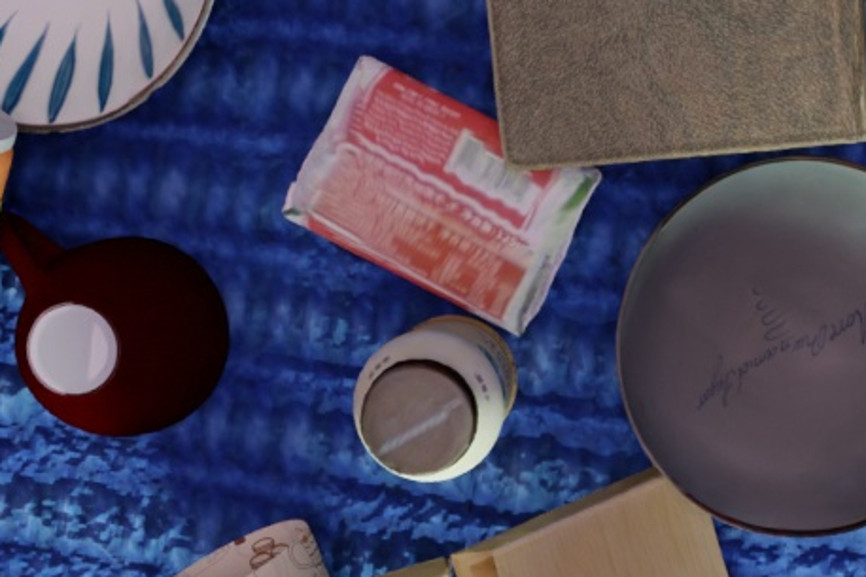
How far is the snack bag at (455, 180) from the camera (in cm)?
72.6
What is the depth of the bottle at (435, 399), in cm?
67.1
